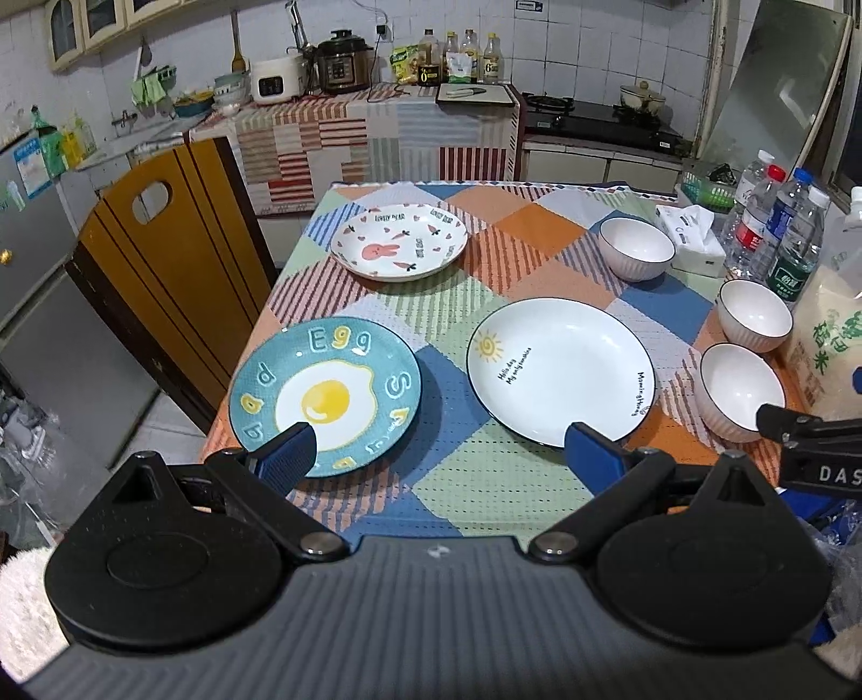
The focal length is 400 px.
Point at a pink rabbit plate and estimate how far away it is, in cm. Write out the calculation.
Position in the image: (393, 242)
Edge pixels: (331, 242), (466, 242)
Size in pixels = 466 - 331 = 135 px
True size: about 19.6 cm
Distance = focal length * true size / size in pixels = 400 * 19.6 / 135 = 58.1 cm
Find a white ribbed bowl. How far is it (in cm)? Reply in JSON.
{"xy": [734, 382], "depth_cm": 36.7}
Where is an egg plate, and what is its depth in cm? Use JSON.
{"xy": [345, 377], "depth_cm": 41.9}
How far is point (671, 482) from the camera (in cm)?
8.2
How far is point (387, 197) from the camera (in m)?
0.723
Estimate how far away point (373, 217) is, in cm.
62.2
